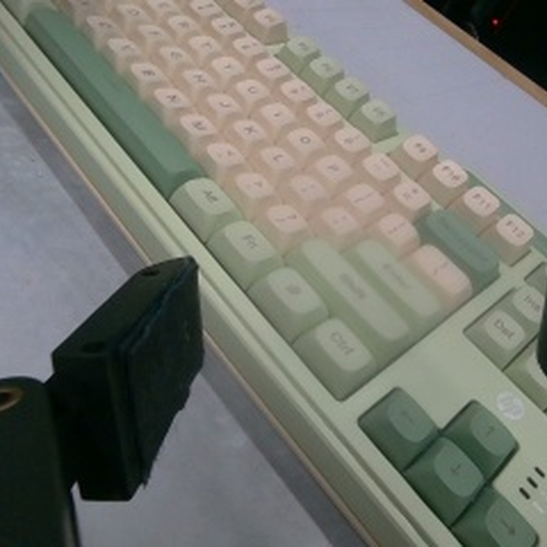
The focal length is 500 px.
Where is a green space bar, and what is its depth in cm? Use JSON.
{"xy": [153, 147], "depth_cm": 18.3}
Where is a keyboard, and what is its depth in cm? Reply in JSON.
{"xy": [256, 167], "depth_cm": 19.7}
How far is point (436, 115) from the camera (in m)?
0.34
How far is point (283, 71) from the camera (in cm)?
23.7
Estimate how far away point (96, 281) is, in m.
0.17
